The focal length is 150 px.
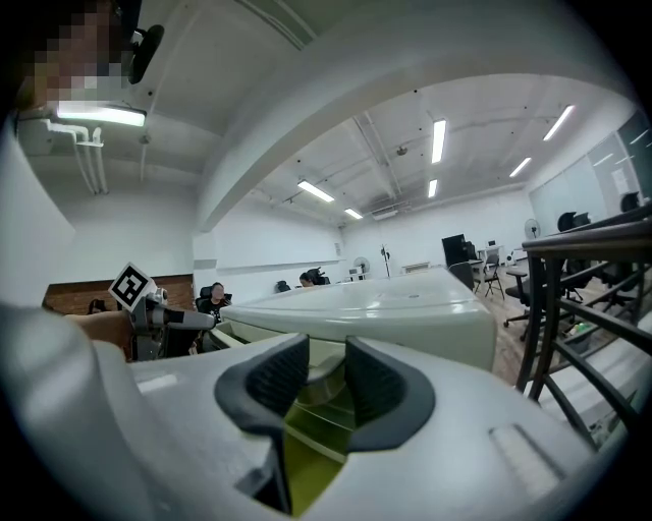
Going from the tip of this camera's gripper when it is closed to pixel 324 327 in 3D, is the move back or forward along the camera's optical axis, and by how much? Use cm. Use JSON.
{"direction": "forward", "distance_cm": 2.5}

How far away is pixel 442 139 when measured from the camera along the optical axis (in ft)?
5.99

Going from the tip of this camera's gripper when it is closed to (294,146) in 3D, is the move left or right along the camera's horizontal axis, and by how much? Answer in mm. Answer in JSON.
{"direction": "left", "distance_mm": 274}

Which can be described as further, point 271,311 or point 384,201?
point 384,201

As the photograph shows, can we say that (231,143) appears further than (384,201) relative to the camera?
No

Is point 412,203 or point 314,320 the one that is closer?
point 314,320

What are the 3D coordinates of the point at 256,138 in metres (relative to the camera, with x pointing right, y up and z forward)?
(-0.715, 1.206, 1.221)

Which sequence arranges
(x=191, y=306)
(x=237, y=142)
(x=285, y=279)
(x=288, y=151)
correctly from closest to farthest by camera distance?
(x=288, y=151) → (x=237, y=142) → (x=191, y=306) → (x=285, y=279)

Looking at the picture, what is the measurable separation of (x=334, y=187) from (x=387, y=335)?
4617 mm

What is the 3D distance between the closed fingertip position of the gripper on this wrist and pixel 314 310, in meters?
0.04

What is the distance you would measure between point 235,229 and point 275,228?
1074 mm

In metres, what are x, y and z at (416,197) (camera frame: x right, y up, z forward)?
(3.142, 2.170, 4.789)

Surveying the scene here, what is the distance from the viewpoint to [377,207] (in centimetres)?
559.1

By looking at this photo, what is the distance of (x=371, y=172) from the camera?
3715 mm

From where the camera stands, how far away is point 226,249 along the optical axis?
2.76m

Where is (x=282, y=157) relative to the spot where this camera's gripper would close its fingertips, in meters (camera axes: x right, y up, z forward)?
(-0.405, 0.990, 1.121)

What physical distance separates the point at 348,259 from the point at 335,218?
1836mm

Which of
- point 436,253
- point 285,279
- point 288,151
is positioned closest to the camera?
point 288,151

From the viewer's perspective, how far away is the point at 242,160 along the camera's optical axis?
134.1 cm

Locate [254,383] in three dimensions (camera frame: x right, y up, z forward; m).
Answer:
(-0.033, -0.056, 0.054)

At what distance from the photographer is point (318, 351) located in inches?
5.02

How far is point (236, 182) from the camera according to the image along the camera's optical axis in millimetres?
1400

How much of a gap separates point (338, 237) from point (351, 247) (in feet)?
2.31

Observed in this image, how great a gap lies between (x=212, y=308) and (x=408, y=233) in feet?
19.59

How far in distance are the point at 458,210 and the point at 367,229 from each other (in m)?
3.50

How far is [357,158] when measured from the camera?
3102 millimetres

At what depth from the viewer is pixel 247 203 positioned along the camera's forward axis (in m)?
3.26
